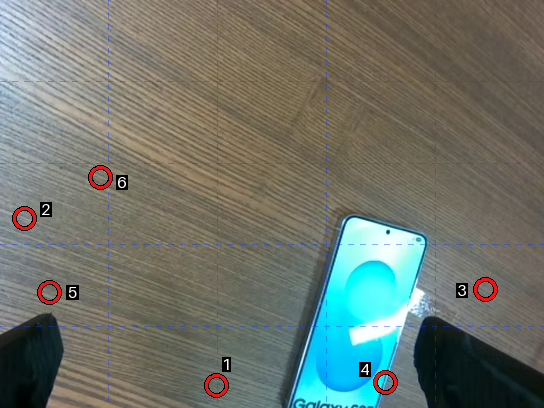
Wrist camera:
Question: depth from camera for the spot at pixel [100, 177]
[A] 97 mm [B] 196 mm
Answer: B

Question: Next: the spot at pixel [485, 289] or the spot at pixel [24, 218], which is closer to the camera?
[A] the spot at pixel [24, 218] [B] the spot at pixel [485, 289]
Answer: A

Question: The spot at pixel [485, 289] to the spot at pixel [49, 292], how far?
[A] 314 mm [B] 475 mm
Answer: A

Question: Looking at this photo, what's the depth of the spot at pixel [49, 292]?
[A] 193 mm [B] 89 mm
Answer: A

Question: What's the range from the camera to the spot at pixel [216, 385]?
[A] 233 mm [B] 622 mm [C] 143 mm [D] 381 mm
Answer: A

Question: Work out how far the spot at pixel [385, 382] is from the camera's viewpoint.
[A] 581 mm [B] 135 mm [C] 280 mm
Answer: C

